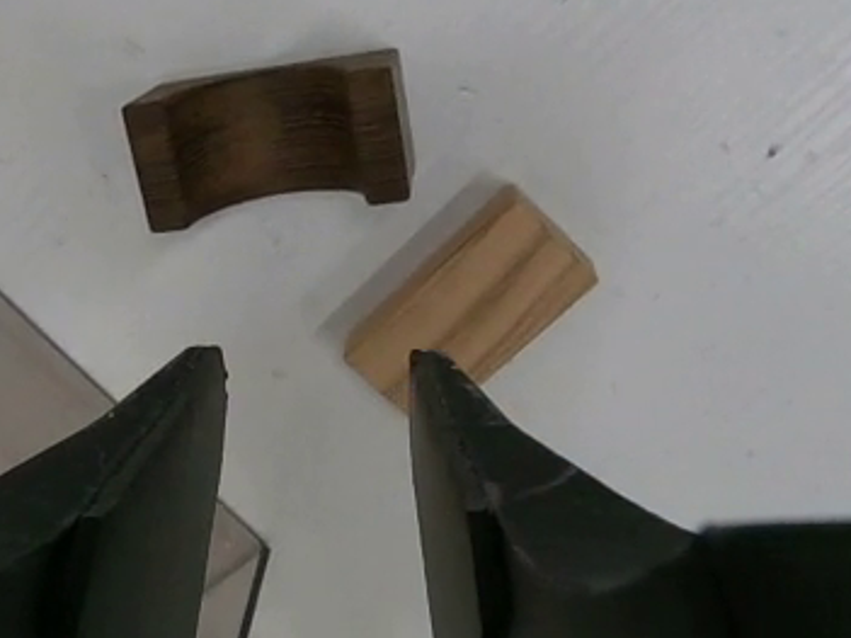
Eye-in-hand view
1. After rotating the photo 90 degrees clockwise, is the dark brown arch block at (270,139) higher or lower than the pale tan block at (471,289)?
Higher
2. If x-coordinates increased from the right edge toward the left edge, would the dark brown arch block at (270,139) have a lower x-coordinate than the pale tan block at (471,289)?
No
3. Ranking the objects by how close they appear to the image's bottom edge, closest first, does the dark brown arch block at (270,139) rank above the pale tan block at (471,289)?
No
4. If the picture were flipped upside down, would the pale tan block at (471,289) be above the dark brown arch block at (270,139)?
Yes
